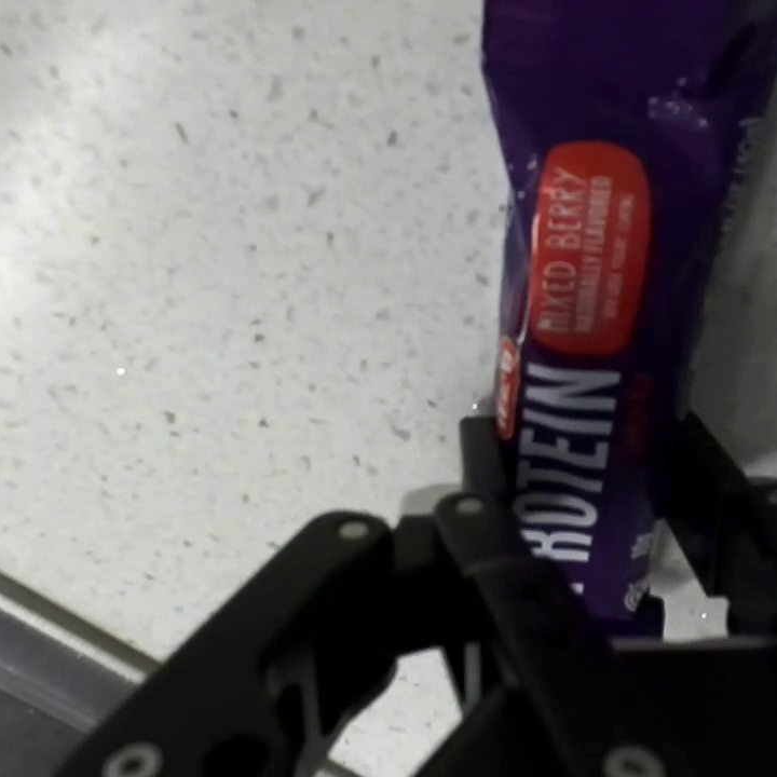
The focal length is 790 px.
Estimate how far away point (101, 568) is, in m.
0.203
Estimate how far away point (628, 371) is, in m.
0.135
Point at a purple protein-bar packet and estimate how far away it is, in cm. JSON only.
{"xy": [628, 79], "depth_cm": 11.5}
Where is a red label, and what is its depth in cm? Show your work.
Position in the image: (589, 230)
Opposite edges: (585, 355), (595, 141)
Span in pixels = √((595 − 585)² + (355 − 141)²) = 214 px
True span ≈ 3.5 cm
Depth = focal length × true span ÷ span in pixels = 790 × 3.5 ÷ 214 = 12.9 cm
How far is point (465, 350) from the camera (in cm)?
16.4
